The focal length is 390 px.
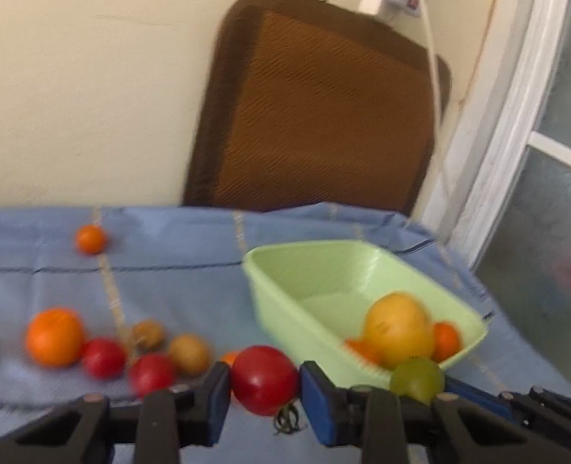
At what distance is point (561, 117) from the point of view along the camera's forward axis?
1.544 feet

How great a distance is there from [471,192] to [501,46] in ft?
0.884

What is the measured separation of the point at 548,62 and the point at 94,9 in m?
0.619

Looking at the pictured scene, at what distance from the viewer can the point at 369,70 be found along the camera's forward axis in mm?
462

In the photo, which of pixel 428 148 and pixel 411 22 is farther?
pixel 428 148

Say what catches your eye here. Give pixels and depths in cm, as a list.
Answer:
- yellow fruit (397, 337): 26.9 cm
- red tomato-like fruit (264, 380): 13.6 cm

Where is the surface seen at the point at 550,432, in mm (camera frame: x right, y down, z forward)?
(139, 97, 147)

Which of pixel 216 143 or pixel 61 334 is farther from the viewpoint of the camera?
pixel 216 143

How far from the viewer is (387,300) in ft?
0.950

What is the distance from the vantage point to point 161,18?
347 millimetres

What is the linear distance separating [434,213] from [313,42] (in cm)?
38.6

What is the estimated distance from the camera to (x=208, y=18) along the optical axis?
369 millimetres

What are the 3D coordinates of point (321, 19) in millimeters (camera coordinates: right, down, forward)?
(42, -243, 395)

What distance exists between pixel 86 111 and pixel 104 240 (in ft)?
0.452

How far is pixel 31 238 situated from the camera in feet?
1.123

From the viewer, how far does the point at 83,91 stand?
345 mm

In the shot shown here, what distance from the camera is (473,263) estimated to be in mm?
604

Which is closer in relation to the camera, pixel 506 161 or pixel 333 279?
pixel 333 279
